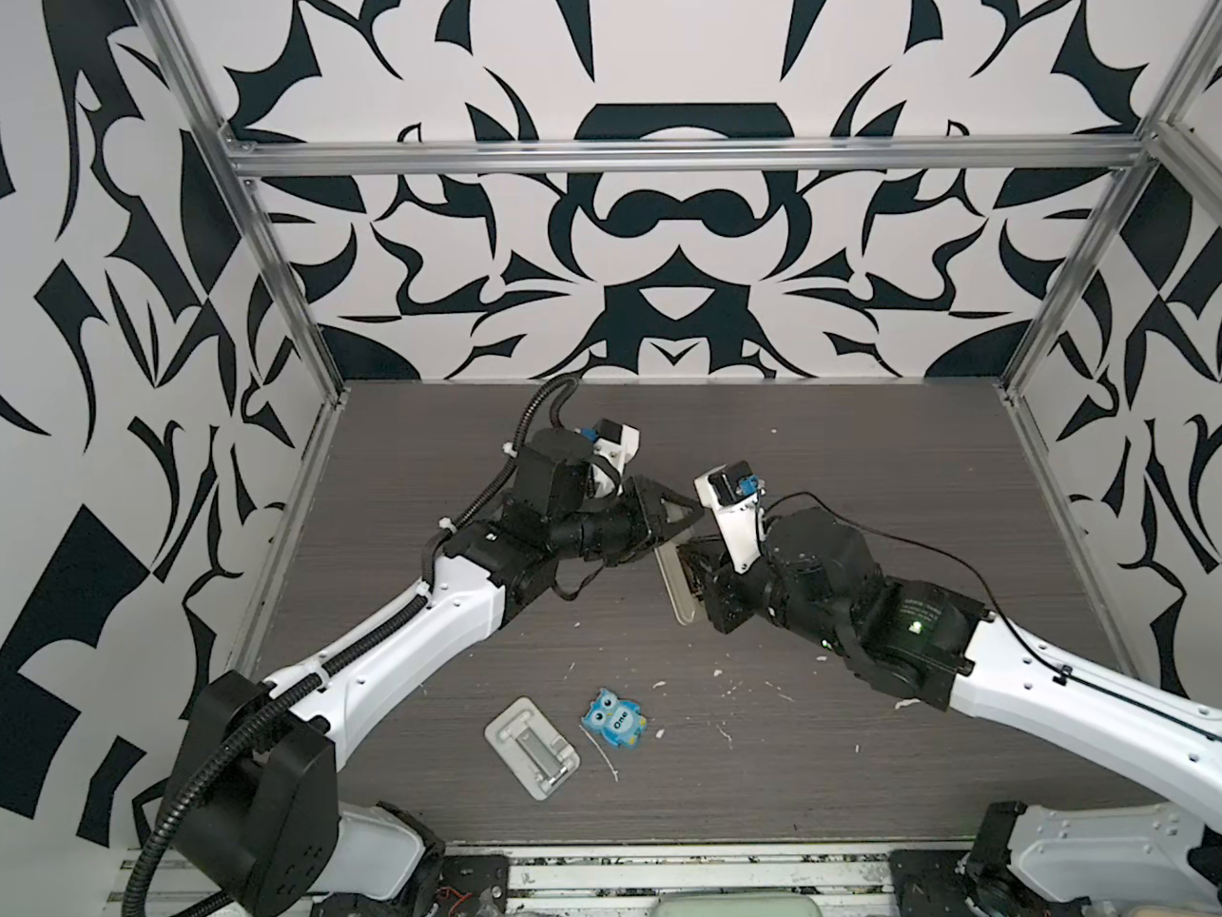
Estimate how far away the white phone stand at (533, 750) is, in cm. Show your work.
Real size ≈ 11.5 cm
Edge pixels: (498, 715), (568, 785)
Size in the image = √((568 - 498)² + (785 - 715)²) = 99 px
Focal length ≈ 720 px
Distance = focal length × real size / size in the image = 720 × 11.5 / 99 = 83.6 cm
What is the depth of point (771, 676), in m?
0.908
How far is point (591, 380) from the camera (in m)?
1.273
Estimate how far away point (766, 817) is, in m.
0.798
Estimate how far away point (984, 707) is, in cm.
50.3
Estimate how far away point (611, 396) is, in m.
1.246
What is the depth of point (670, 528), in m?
0.721
